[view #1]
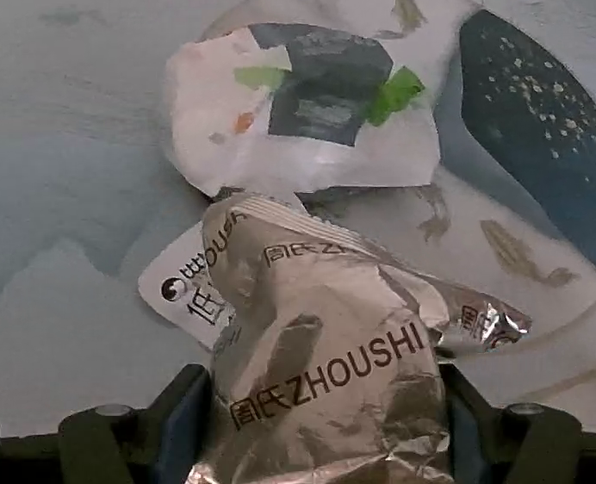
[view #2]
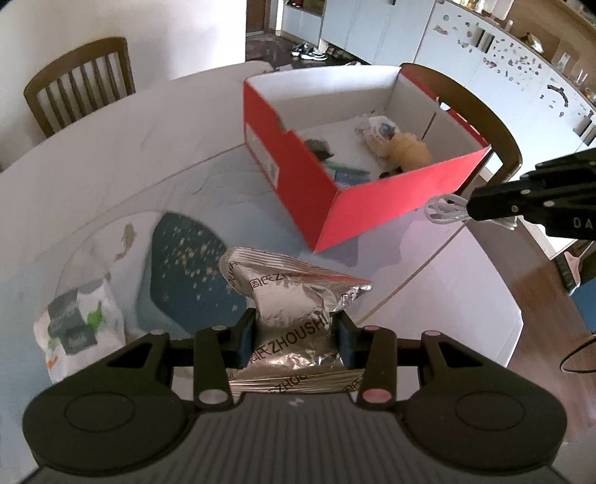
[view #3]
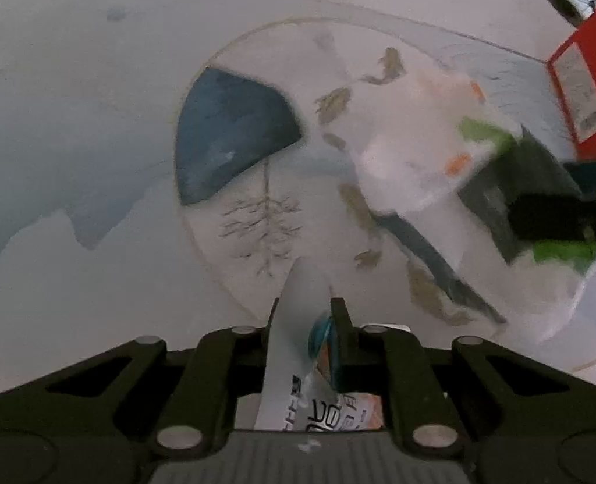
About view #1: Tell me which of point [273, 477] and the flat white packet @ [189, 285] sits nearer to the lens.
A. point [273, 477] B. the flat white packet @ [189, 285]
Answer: A
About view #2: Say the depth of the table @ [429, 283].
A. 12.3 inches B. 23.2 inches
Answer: A
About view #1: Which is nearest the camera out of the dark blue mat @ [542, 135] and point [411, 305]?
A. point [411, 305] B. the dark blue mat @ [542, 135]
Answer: A
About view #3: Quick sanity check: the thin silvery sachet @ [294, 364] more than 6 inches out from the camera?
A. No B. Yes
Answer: A
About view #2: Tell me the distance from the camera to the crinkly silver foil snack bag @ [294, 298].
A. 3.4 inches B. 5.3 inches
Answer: B
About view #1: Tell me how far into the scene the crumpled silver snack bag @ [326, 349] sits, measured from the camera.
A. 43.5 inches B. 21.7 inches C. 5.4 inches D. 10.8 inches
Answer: C
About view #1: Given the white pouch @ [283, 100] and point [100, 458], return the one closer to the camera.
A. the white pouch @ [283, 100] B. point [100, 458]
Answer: B
